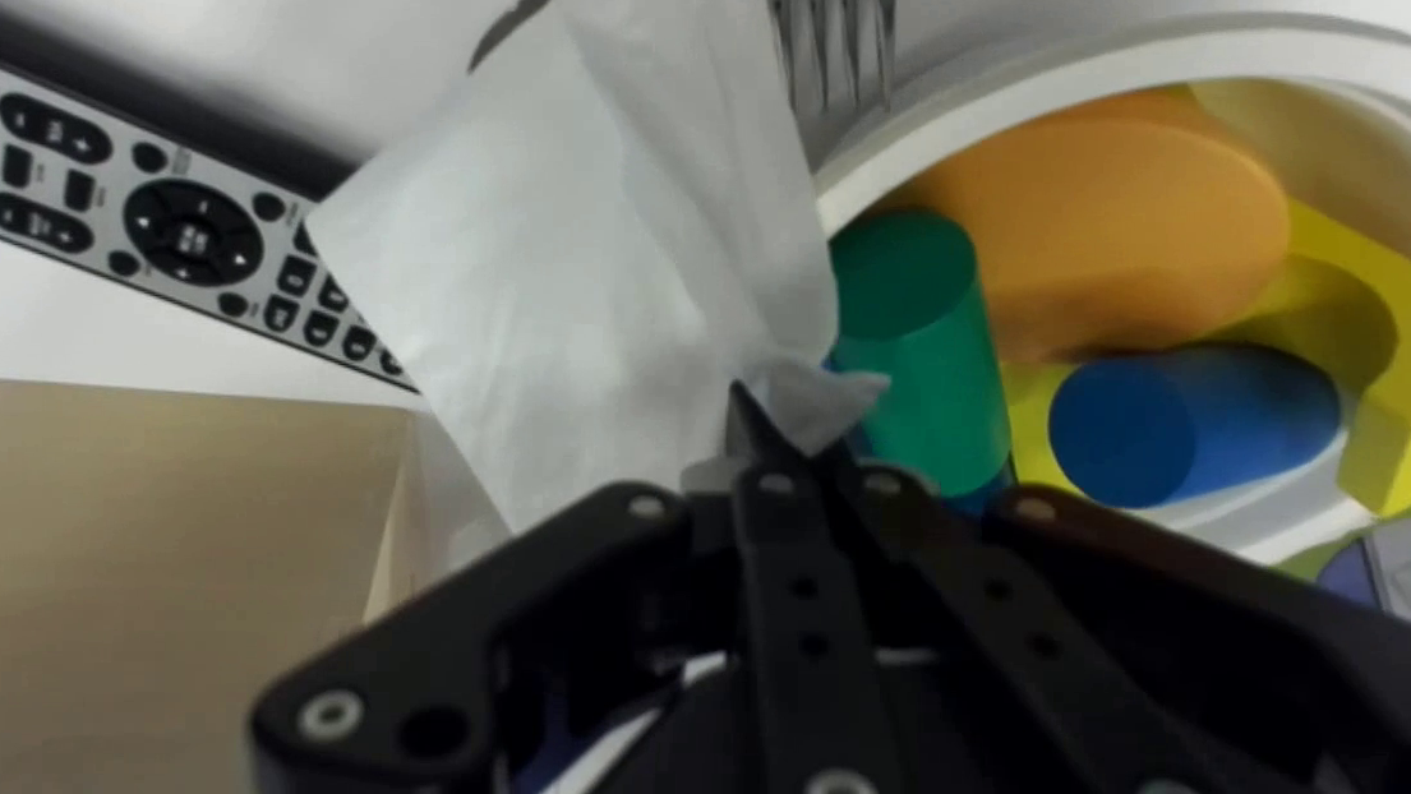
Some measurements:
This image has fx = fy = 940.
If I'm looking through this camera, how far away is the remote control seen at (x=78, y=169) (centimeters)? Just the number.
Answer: 19.1
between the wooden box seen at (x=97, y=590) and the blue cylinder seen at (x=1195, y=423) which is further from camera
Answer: wooden box
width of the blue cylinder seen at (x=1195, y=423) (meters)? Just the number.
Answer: 0.029
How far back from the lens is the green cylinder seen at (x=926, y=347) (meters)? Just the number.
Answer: 0.167
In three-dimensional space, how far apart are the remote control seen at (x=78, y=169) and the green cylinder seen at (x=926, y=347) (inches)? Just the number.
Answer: 6.7
